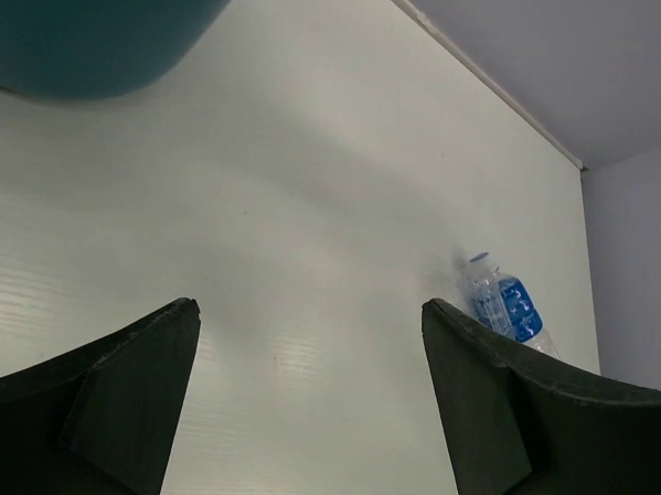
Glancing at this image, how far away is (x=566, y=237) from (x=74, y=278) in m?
0.77

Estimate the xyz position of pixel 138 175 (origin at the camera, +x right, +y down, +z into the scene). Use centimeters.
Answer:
(-14.2, -5.3, 31.8)

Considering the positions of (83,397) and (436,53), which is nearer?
(83,397)

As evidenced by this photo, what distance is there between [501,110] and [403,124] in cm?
26.9

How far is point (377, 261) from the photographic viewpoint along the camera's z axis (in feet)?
1.50

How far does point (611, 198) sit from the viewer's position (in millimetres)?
904

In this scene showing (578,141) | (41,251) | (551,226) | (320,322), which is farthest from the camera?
(578,141)

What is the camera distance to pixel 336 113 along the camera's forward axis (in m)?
0.46

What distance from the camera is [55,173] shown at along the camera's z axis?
11.19 inches

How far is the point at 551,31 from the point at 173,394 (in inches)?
30.26

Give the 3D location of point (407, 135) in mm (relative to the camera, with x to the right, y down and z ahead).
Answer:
(94, -137, 531)

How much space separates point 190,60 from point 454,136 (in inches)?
14.58

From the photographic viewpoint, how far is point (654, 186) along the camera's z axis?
33.33 inches

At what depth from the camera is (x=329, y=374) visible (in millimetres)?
389

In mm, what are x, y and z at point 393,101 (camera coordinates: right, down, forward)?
(76, -176, 527)

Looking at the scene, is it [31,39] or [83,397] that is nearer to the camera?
[83,397]

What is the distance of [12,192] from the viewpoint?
0.27m

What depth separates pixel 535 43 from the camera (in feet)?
2.28

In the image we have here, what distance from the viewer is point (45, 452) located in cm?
6.8

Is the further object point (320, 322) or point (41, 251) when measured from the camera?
point (320, 322)

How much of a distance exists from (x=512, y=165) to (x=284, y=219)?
45.8 cm

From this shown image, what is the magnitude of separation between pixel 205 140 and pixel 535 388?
33.7 centimetres

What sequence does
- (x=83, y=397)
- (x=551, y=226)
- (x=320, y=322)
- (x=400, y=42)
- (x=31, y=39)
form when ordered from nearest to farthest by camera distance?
1. (x=83, y=397)
2. (x=31, y=39)
3. (x=320, y=322)
4. (x=400, y=42)
5. (x=551, y=226)
